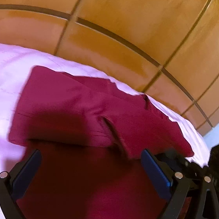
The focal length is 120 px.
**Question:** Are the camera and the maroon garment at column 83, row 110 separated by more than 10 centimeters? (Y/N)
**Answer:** Y

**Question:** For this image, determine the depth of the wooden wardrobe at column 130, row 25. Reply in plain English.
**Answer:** Somewhere near 34.2 centimeters.

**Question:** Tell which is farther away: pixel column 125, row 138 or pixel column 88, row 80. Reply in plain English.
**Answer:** That would be pixel column 88, row 80.

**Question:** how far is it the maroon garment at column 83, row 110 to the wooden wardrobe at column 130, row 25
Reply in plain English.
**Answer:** approx 35.1 centimeters

